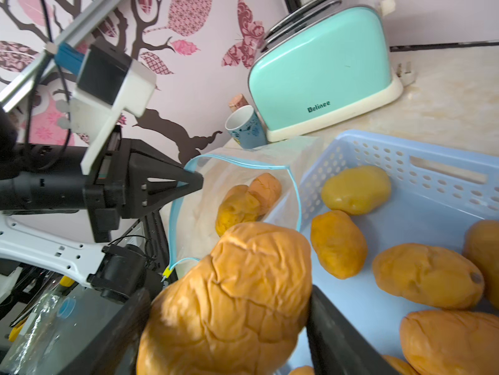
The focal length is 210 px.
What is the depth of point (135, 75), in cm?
14.8
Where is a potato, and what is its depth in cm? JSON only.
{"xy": [227, 292], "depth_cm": 7.4}
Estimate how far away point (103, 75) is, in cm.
14.3
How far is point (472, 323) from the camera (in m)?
0.17
